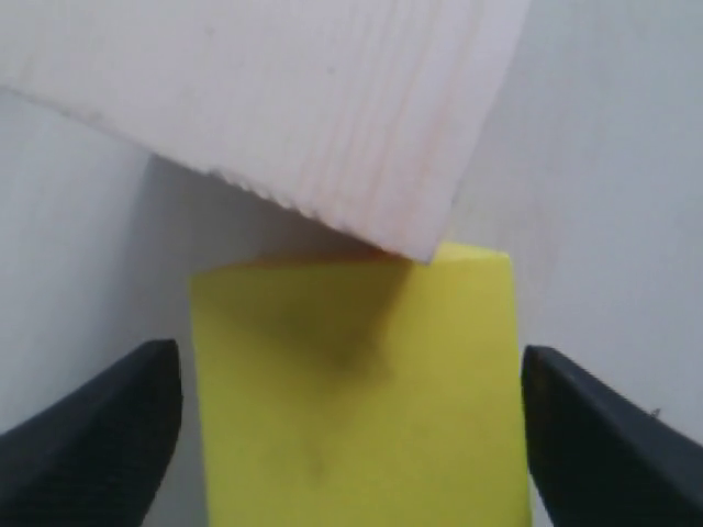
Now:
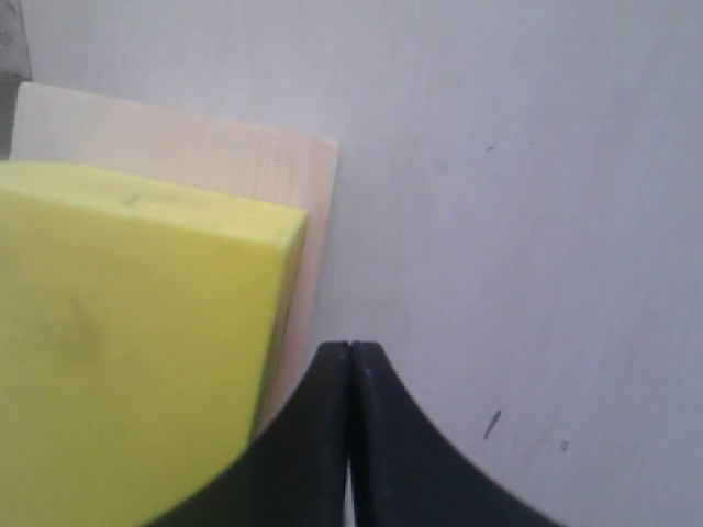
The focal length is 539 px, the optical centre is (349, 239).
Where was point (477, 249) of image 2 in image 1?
[666, 157]
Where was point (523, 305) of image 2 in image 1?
out of view
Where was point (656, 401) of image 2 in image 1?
out of view
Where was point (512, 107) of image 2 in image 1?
out of view
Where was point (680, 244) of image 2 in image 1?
out of view
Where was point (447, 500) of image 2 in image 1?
on the gripper
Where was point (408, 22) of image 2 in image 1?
out of view
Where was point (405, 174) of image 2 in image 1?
[584, 32]
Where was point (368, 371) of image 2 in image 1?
on the gripper
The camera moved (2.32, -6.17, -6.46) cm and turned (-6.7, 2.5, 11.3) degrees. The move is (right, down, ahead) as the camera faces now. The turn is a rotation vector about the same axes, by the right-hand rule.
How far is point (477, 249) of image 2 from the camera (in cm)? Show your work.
Same point in image 1: (666, 157)
Lens distortion: small
Without the rotation = (666, 157) rotated by (6.7, -2.5, -11.3) degrees = (616, 35)
Shift in y = 35 − 249 = -214 px
Pixels from centre = 35 − 239 = -204 px
Depth = (focal length × move down − pixels from centre × move ahead) / shift = (539 × (-6.17) − (-204) × (-6.46)) / (-214) = (-3325.63 − 1317.84) / (-214) = -4643.47 / (-214) = 21.7 cm
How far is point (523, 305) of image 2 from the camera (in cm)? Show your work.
Same point in image 1: out of view, so can't triangulate
Depth by eye ≈ 22.1 cm
